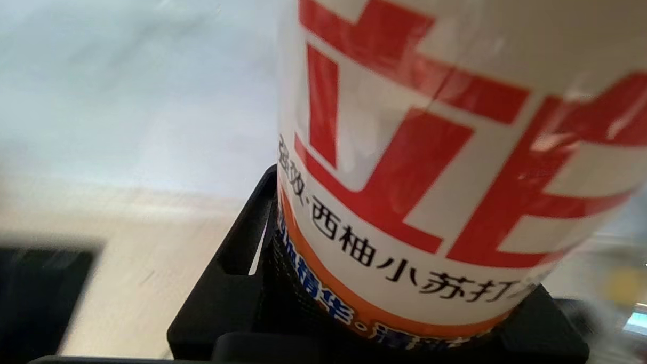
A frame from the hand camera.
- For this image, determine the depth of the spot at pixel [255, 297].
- 7.6 cm
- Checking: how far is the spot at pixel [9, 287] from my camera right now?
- 44.2 cm
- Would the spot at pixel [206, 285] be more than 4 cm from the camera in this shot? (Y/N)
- Y
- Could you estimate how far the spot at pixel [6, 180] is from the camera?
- 47.9 cm
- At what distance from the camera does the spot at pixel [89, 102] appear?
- 39.2 cm
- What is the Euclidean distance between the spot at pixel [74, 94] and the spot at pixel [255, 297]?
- 42.1 cm
